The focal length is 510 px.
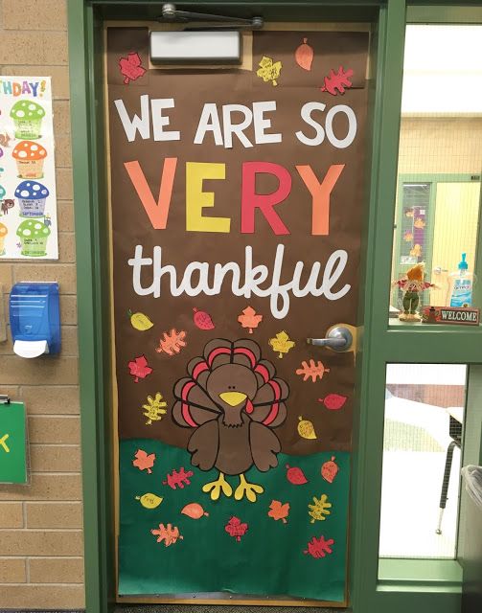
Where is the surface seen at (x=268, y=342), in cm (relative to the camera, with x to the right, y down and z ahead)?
(10, 13, 177)

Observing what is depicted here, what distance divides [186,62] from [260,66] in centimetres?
24

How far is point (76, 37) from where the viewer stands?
1.52 m

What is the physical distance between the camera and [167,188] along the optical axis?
170 centimetres

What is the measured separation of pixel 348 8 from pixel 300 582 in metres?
1.98

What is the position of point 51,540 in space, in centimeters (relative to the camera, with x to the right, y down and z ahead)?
(-66, 81, 175)

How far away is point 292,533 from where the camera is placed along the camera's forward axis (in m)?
1.85

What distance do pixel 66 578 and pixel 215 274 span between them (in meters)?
1.18

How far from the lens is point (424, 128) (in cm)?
163

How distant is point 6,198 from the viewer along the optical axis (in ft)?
5.24

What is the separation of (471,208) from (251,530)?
1.37 metres

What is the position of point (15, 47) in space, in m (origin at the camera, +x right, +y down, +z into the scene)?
(-0.69, -0.79, 1.54)

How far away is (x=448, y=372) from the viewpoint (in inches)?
68.2

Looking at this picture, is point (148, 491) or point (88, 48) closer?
point (88, 48)

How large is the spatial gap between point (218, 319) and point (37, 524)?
941mm

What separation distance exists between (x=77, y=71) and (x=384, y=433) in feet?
5.04

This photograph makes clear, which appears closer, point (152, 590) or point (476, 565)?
point (476, 565)

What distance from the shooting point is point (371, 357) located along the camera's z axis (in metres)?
1.65

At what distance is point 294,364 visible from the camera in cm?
178

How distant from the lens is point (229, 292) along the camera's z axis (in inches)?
69.1
